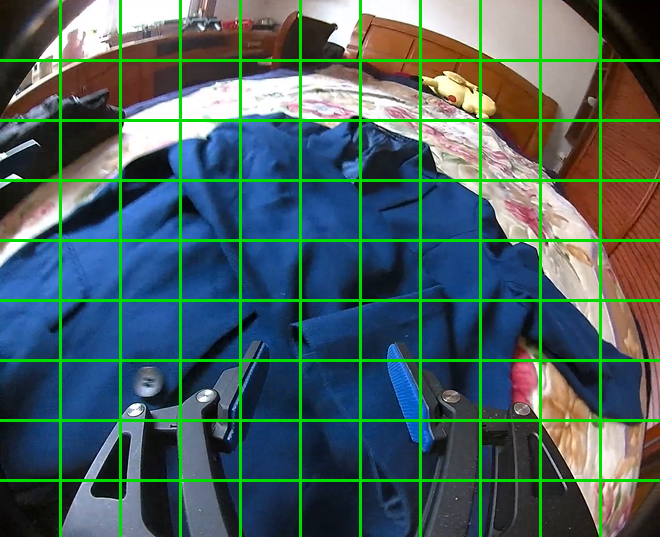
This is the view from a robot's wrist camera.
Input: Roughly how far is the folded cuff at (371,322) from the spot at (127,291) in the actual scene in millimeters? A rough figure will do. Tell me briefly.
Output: It comes to 154 mm.
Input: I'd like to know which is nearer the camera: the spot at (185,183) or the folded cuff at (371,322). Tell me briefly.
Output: The nearer one is the folded cuff at (371,322).
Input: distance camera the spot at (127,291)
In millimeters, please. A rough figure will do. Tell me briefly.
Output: Approximately 125 mm.
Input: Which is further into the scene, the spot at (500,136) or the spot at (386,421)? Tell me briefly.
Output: The spot at (500,136) is further.
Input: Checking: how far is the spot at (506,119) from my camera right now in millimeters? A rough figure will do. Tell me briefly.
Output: I'd estimate 1029 mm.
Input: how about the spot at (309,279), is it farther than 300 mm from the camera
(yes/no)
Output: no
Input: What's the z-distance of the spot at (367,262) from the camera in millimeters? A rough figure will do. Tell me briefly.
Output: Around 175 mm.
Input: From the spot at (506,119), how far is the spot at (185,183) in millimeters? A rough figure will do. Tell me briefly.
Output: ~1734 mm
